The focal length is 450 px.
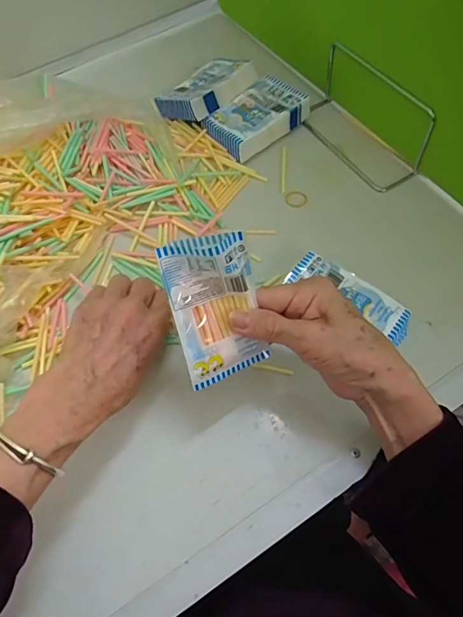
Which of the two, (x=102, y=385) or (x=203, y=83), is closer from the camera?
(x=102, y=385)

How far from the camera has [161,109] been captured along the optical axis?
0.523 metres

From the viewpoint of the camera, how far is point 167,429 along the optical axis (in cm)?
35.9

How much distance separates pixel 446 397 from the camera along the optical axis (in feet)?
1.330

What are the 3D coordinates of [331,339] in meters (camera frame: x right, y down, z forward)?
(0.063, 0.020, 0.288)

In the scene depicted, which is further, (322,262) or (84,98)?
(84,98)

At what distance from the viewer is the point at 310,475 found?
0.346 meters

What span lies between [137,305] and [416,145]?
31.8 cm

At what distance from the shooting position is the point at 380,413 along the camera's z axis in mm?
303

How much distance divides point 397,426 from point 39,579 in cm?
27.5

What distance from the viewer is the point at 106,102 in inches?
18.13

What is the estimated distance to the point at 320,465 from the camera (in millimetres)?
349

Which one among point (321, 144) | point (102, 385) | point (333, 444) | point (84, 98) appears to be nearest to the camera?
point (102, 385)

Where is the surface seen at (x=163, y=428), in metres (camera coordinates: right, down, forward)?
(-0.055, 0.096, 0.360)

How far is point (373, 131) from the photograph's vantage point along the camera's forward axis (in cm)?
49.5

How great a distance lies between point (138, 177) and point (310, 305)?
276 millimetres

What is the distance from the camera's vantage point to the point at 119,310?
0.333m

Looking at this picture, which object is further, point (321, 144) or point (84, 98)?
point (321, 144)

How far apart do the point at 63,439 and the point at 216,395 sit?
12.7 cm

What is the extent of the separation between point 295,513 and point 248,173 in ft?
1.094

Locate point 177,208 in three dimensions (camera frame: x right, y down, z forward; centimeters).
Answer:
(-5.5, -10.2, 46.2)

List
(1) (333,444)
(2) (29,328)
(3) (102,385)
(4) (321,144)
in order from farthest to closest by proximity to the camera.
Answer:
(4) (321,144) → (2) (29,328) → (1) (333,444) → (3) (102,385)

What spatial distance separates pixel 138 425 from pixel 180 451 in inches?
1.60
